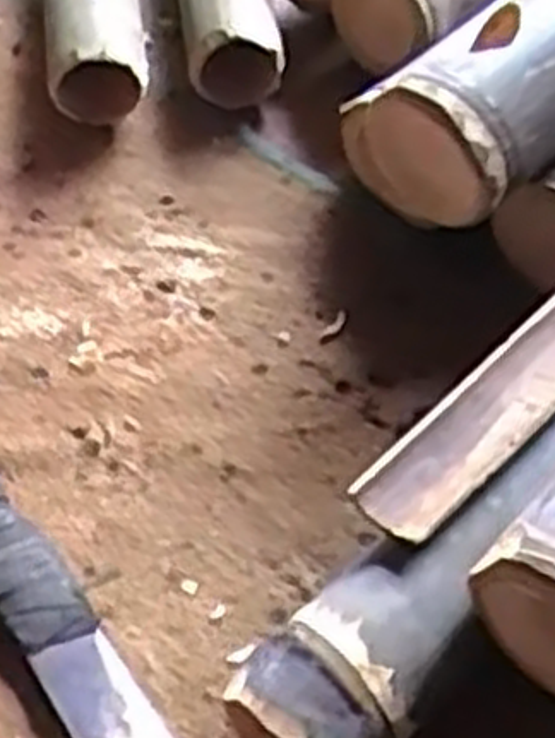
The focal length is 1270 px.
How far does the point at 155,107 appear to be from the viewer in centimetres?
73.3

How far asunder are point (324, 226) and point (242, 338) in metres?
0.086

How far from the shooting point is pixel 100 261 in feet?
2.204

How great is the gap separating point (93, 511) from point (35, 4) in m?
0.353

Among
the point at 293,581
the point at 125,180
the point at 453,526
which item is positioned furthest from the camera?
the point at 125,180

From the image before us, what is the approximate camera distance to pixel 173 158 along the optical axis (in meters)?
0.711

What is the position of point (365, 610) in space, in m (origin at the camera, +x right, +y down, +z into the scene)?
(0.033, 0.091, 0.497)

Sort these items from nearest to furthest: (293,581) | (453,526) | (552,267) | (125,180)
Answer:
(453,526) → (293,581) → (552,267) → (125,180)

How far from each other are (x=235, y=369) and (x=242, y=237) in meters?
0.083

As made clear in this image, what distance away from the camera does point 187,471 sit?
60.2cm

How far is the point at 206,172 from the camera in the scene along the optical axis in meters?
0.706

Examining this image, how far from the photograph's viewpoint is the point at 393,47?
708 millimetres

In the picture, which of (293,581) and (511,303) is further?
(511,303)

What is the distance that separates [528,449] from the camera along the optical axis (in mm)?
534

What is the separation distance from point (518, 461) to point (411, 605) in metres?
0.078

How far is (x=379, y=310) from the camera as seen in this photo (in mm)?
647

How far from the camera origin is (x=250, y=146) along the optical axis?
0.719m

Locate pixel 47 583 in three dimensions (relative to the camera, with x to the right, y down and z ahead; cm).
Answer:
(-9.9, 9.2, 54.8)

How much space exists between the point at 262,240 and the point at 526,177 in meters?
0.152

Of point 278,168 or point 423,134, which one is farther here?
point 278,168

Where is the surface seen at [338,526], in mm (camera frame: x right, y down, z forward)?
(27, 70, 585)

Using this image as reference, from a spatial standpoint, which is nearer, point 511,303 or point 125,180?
point 511,303

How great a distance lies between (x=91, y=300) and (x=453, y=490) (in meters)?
0.232
